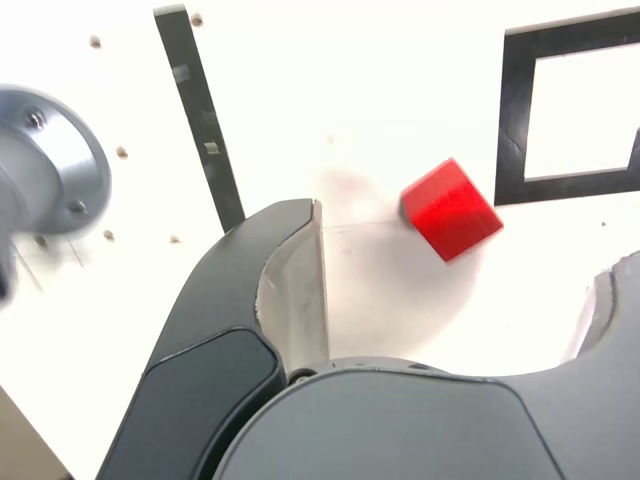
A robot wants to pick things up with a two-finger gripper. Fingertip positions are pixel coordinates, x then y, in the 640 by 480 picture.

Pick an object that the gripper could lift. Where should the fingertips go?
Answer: [[407, 232], [490, 173]]

